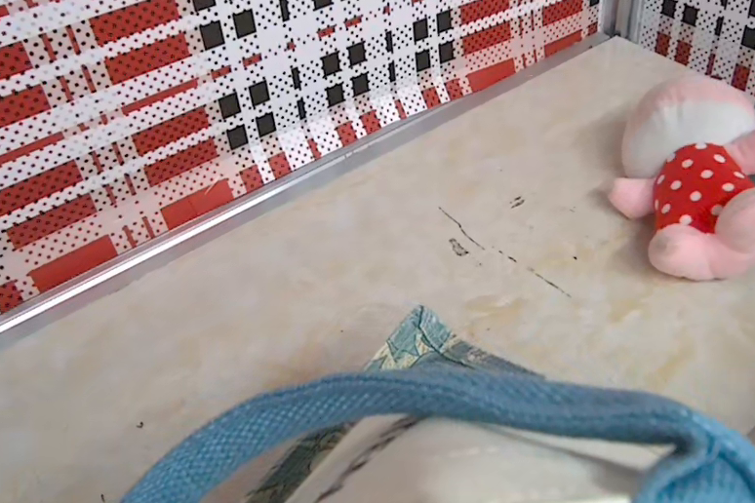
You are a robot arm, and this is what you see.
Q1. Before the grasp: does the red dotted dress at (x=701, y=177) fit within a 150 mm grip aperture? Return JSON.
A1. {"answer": true}

